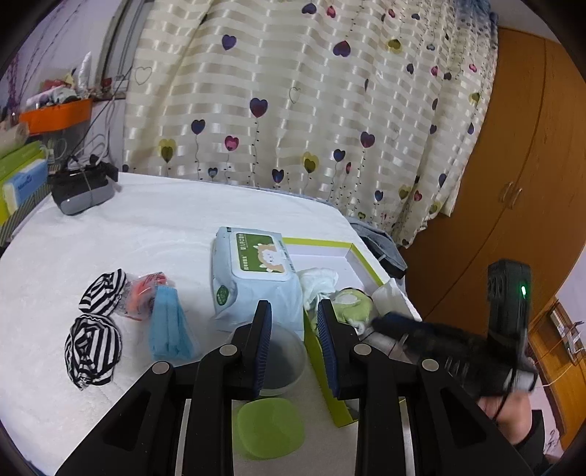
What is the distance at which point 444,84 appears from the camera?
0.596 metres

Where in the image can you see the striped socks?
[97, 330]

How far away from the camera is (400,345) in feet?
0.535

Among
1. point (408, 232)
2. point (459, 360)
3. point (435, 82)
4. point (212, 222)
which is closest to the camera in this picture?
point (459, 360)

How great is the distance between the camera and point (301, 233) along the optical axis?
1.486 ft

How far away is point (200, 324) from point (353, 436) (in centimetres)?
21.0

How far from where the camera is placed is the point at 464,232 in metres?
0.789

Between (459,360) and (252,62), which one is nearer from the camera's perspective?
(459,360)

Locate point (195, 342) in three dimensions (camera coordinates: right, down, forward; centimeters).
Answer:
(-10.0, 9.7, 20.3)

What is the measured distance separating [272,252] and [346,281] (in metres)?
0.163

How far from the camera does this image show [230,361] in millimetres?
71

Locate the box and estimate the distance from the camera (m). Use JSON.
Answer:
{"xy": [361, 256], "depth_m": 0.390}

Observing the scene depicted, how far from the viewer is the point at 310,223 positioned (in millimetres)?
497

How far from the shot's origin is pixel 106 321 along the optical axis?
165 millimetres

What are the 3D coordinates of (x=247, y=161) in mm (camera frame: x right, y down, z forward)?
(-149, -286, 698)

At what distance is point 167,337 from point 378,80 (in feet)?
3.033

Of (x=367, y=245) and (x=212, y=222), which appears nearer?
(x=212, y=222)

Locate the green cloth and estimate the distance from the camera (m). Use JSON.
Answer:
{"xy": [350, 306], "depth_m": 0.251}

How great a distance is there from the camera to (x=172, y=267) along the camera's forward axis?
27.9 cm

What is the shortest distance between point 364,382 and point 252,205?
45.4cm
